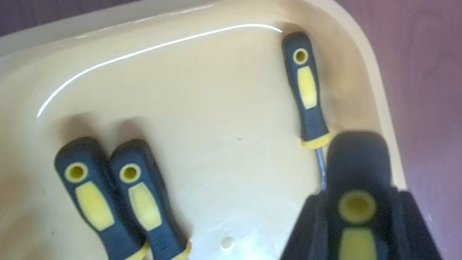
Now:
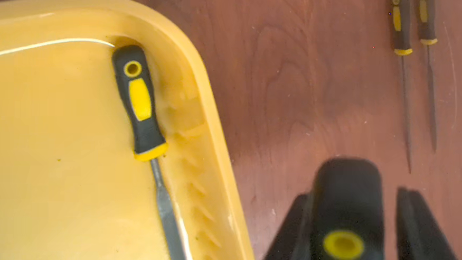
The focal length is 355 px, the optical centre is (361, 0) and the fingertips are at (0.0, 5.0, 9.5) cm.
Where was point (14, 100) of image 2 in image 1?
[205, 80]
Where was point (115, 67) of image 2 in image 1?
[284, 54]
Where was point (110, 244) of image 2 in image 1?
[281, 226]
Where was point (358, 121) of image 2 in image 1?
out of view
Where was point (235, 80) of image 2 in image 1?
[392, 72]
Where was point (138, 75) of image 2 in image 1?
[305, 63]
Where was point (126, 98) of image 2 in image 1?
[295, 85]
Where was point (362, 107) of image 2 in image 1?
out of view
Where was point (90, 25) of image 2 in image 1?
[264, 11]
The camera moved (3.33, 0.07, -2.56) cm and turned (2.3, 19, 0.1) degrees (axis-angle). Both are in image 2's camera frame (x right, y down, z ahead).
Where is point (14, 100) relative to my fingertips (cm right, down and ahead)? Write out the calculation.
In image 1: (205, 80)
Lens distortion: small
Corrected for the turn = (205, 80) rotated by (-2.3, -19, -0.1) degrees = (30, 118)
Disparity in y = 118 − 100 = 18 px
Pixels from centre = 118 − 0 = 118 px
Depth = (focal length × move down − pixels from centre × move ahead) / disparity = (355 × 0.07 − 118 × (-2.56)) / 18 = (24.85 − (-302.08)) / 18 = 326.93 / 18 = 18.2 cm
Right of the camera ≈ -17.9 cm
Down from the camera ≈ 4.8 cm
From the fingertips = (right, down, depth) − fingertips = (-17.9, 4.8, 18.2) − (0.0, 5.0, 9.5) = (-17.9, -0.2, 8.7) cm
Between the fingers? no
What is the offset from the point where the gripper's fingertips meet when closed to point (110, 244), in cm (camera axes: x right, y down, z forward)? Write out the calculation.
In image 1: (281, 226)
Lens distortion: small
Corrected for the turn = (281, 226) rotated by (-2.3, -19, -0.1) degrees = (137, 283)
Disparity in y = 283 − 244 = 39 px
Pixels from centre = 283 − 0 = 283 px
Depth = (focal length × move down − pixels from centre × move ahead) / disparity = (355 × 0.07 − 283 × (-2.56)) / 39 = (24.85 − (-724.48)) / 39 = 749.33 / 39 = 19.2 cm
Right of the camera ≈ -13.7 cm
Down from the camera ≈ 12.4 cm
From the fingertips = (right, down, depth) − fingertips = (-13.7, 12.4, 19.2) − (0.0, 5.0, 9.5) = (-13.7, 7.4, 9.7) cm
Between the fingers? no
